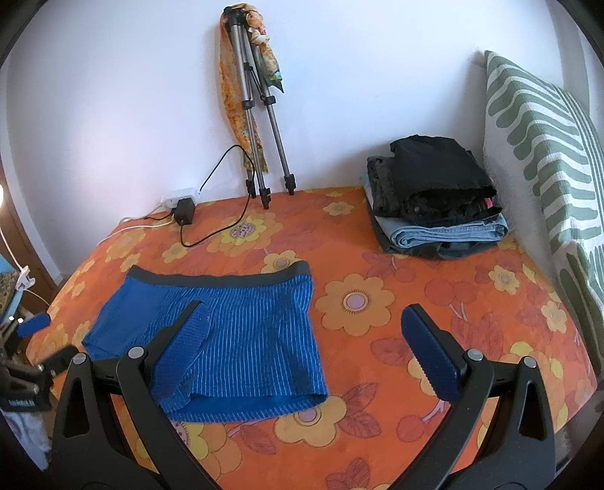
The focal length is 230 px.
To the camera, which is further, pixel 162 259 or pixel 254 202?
pixel 254 202

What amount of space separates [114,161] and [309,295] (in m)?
0.777

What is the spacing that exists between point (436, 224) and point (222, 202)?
0.527 meters

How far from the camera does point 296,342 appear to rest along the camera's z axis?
23.3 centimetres

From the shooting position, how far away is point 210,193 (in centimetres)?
62.2

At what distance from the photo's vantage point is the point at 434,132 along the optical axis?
1.576ft

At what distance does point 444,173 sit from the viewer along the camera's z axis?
0.313 m

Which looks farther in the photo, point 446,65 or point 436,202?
point 446,65

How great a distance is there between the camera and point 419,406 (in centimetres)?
16.1

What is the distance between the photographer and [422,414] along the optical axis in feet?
0.502

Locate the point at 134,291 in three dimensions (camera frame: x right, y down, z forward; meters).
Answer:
(-0.312, 0.100, 0.339)

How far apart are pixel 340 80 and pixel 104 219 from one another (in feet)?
3.224

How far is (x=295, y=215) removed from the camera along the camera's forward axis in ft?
1.640

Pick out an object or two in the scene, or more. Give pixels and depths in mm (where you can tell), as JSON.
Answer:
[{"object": "scarf", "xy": [234, 112], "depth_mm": 463}, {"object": "green-striped pillow", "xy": [540, 151]}]

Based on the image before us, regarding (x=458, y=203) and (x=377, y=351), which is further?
(x=458, y=203)

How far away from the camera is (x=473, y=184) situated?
0.271 m

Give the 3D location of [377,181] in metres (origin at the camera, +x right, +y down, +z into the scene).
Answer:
(0.144, -0.111, 0.428)

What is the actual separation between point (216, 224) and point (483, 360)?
535 millimetres
